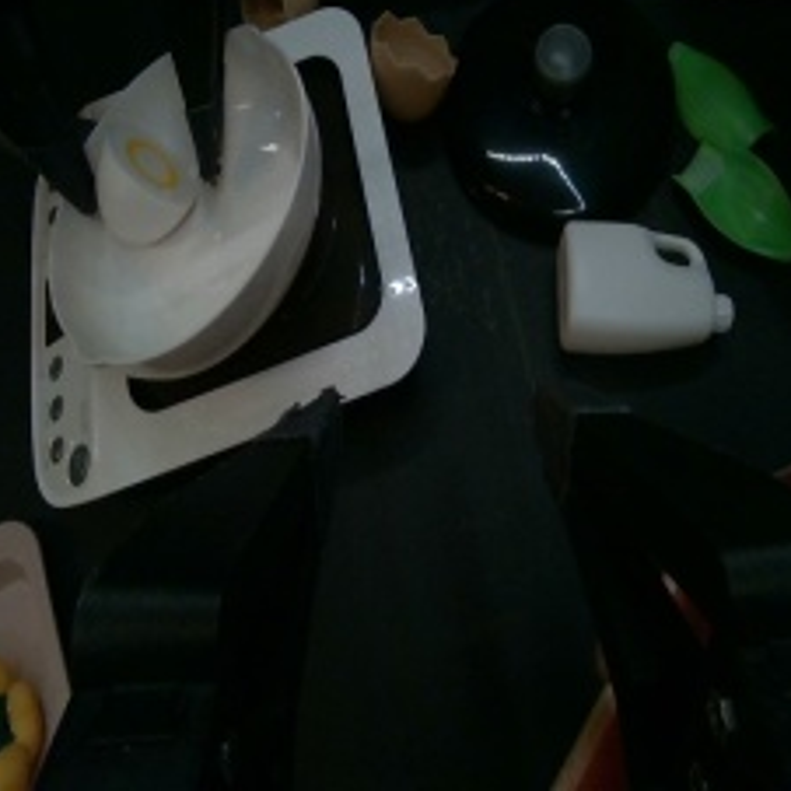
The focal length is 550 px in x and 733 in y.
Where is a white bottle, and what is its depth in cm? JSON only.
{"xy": [645, 281], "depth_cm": 24.2}
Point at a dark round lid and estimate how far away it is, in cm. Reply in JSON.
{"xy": [554, 124], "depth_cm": 27.8}
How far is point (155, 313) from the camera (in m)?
0.25
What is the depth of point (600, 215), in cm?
27.0
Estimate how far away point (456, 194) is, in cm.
30.0
